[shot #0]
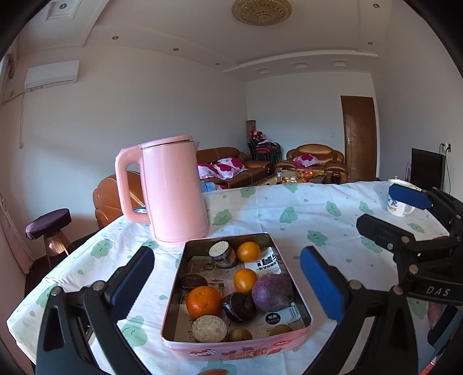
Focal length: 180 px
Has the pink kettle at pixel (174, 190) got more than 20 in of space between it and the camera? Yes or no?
No.
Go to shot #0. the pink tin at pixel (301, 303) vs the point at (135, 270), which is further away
The pink tin at pixel (301, 303).
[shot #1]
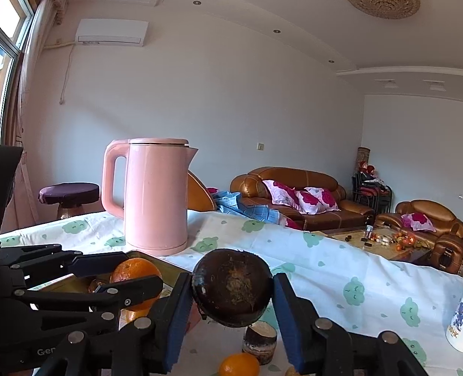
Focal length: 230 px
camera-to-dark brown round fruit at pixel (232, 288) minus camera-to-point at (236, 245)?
-15 in.
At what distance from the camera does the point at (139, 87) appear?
88 in.
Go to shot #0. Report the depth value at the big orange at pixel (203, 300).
7 in.
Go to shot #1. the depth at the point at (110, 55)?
78 in.
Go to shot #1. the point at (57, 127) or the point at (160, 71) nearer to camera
The point at (57, 127).
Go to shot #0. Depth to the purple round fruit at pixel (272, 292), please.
7 in.
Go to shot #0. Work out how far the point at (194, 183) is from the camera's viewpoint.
14 in.
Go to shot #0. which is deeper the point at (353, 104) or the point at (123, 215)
The point at (353, 104).
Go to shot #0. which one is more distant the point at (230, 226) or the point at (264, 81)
The point at (264, 81).
